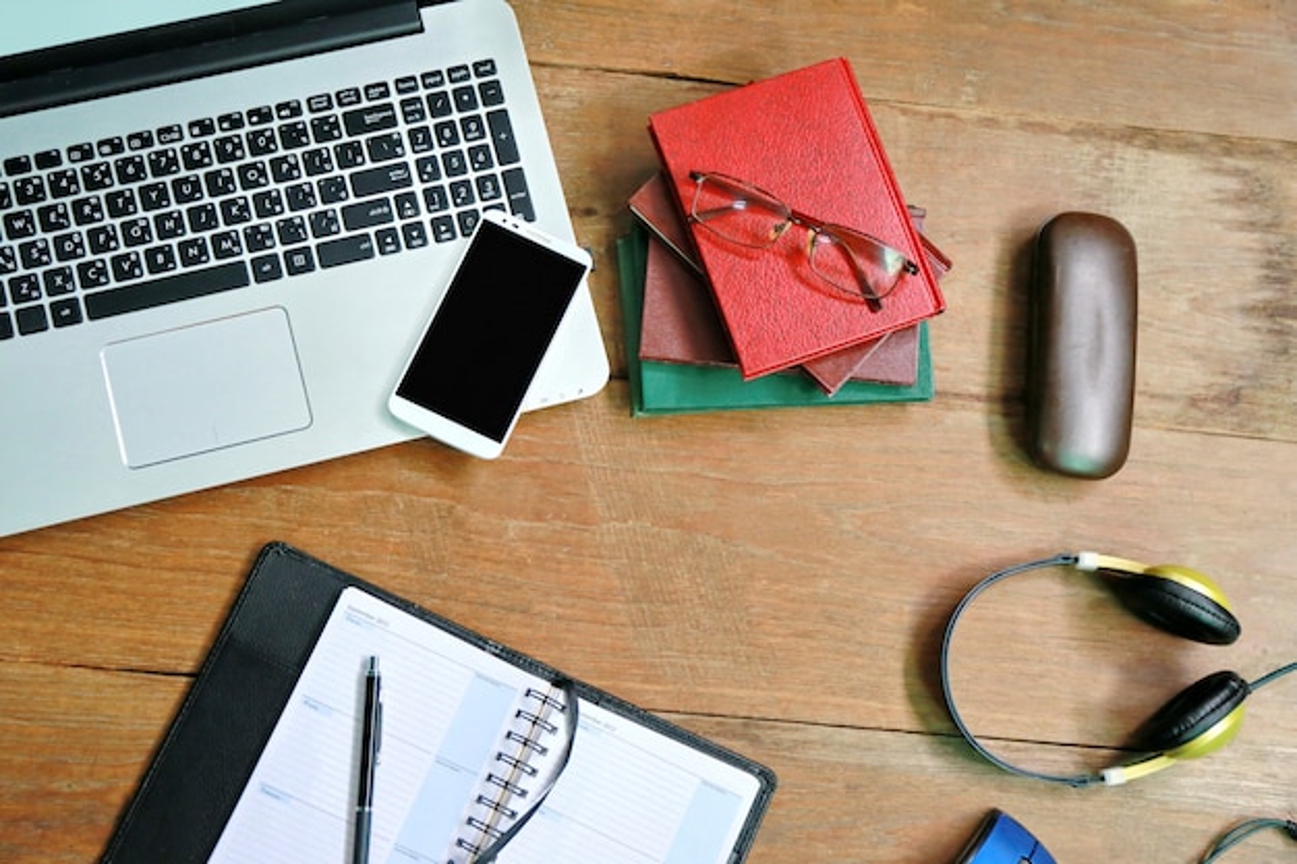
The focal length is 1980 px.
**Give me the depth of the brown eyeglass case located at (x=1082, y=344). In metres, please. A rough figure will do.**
It's about 1.21 metres away.

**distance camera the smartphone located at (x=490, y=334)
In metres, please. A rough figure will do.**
1.19 metres from the camera.

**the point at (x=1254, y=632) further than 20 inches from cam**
yes

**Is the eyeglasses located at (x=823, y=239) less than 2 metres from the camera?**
yes

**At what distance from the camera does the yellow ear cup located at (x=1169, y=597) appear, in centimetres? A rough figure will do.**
Roughly 119 centimetres from the viewpoint.

